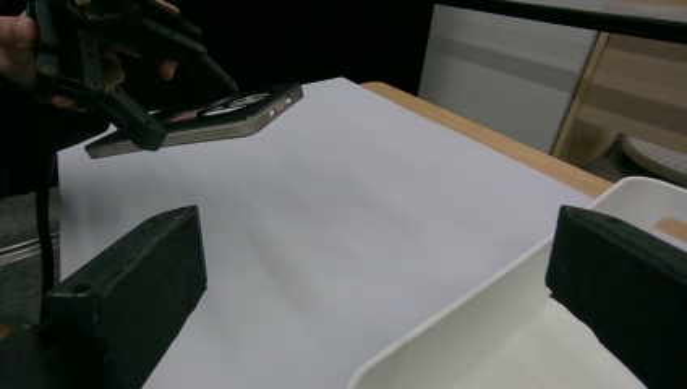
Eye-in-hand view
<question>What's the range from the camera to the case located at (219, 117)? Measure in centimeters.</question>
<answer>22.3</answer>
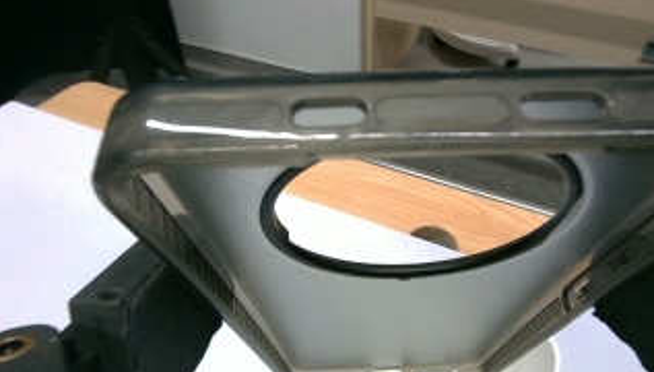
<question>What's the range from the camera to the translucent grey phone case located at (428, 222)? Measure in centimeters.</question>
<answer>43.2</answer>
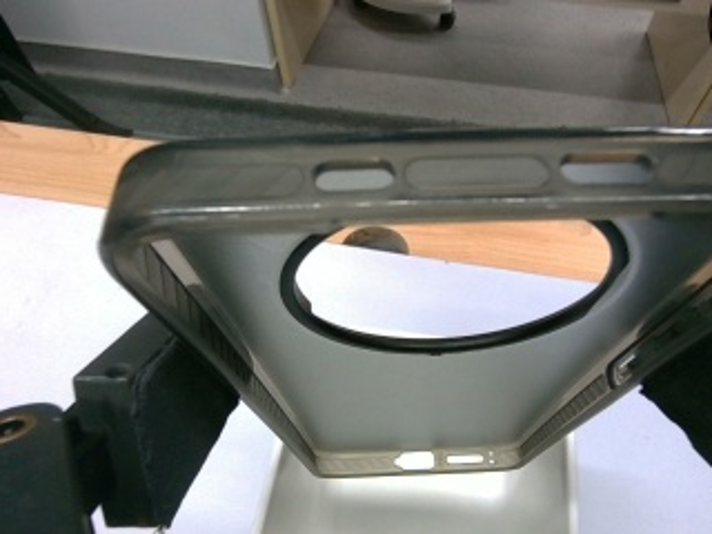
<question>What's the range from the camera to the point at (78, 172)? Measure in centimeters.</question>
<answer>40.7</answer>
